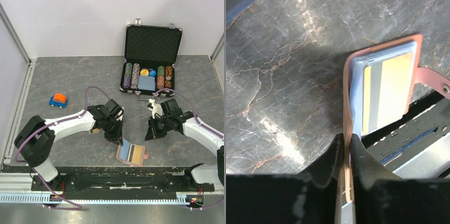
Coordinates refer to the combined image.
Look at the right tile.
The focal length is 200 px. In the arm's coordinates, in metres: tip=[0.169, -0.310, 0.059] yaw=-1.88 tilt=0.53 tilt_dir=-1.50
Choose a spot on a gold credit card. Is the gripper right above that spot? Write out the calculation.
Gold credit card: at (391, 89)
Where the gripper would land: (319, 101)
Gap right in the image ≈ 0.077 m
Gap up in the image ≈ -0.007 m, after correcting for the viewing angle (in raw pixels, the point is above the landing spot)
Image right, in the arm's axes = (cos(yaw), sin(yaw)) = (cos(-1.88), sin(-1.88)) = (-0.304, -0.953)
Image up, in the arm's axes = (-sin(yaw), cos(yaw)) = (0.953, -0.304)
Move = gap right * image right + gap up * image up = 0.077 * (-0.304, -0.953) + (-0.007) * (0.953, -0.304) = (-0.030, -0.071) m
Goal = tip + move = (0.169, -0.310) + (-0.030, -0.071) = (0.139, -0.381) m
Distance to move = sqrt((-0.030)^2 + (-0.071)^2) = 0.077 m
Lined up (within 0.02 m)? 0.077 >= 0.02, so no
